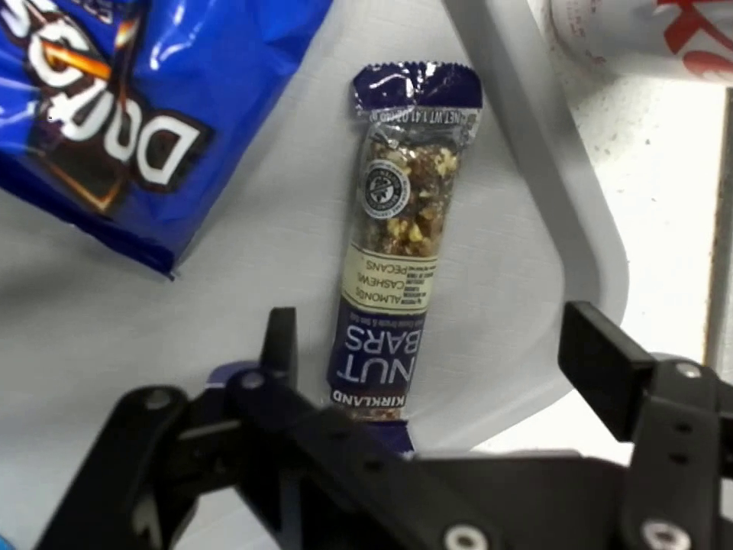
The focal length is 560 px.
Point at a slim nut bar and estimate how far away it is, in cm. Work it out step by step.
Position in the image: (402, 244)
Edge pixels: (389, 420), (420, 62)
Size in the image = √((420 − 389)² + (420 − 62)²) = 359 px
True size ≈ 14.2 cm
Distance from the camera = focal length × true size / size in the image = 560 × 14.2 / 359 = 22.2 cm
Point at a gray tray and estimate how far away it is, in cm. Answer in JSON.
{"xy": [489, 305], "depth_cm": 24.0}
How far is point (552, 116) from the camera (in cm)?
19.6
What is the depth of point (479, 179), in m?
0.217
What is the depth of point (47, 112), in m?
0.137
